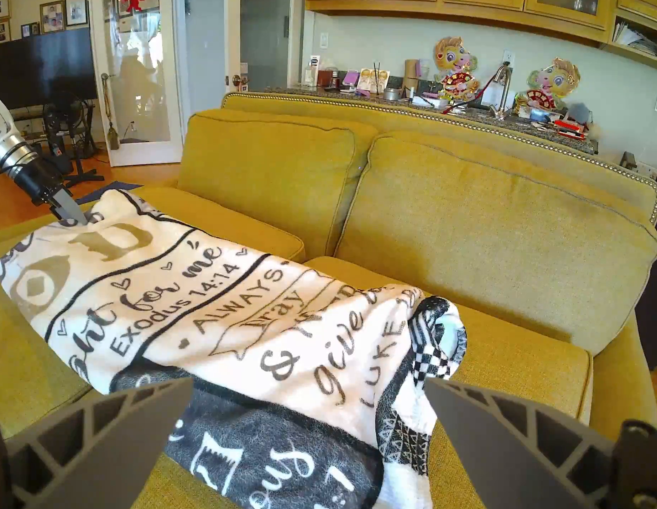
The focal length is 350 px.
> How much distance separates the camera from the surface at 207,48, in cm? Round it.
309 centimeters
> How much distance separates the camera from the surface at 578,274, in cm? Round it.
62 centimeters
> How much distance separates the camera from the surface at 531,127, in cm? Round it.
155 centimeters
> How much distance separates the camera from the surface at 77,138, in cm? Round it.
368 centimeters
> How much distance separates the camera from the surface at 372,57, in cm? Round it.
232 centimeters
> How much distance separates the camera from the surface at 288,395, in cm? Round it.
33 centimeters
